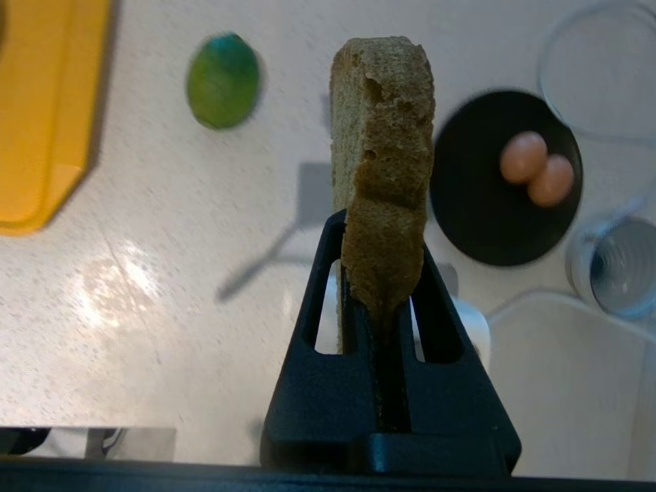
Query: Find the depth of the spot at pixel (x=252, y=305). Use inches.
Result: Roughly 17 in.
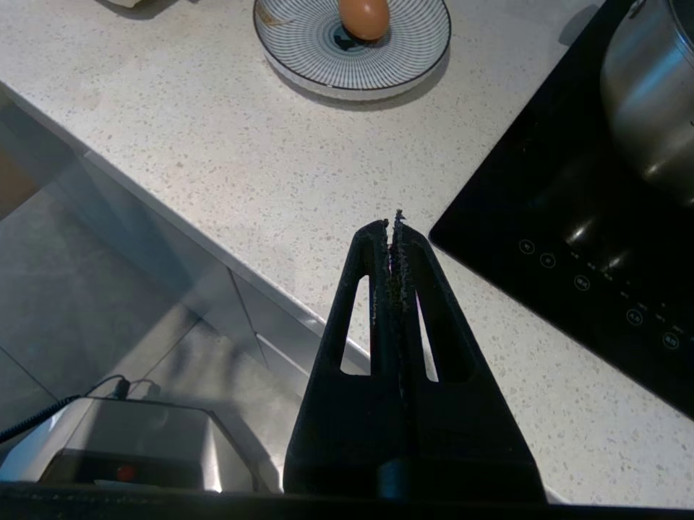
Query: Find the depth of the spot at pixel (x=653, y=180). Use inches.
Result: Roughly 15 in.
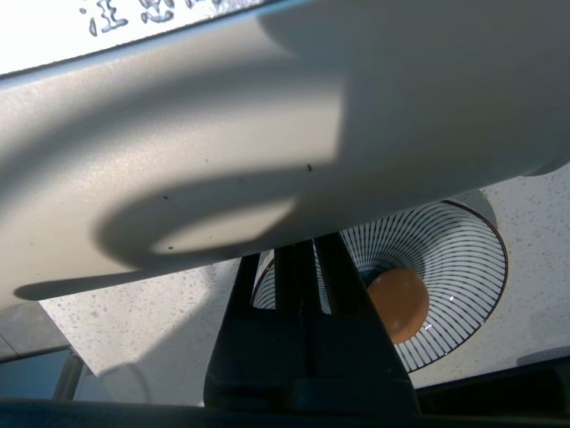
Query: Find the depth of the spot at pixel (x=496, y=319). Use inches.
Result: Roughly 14 in.
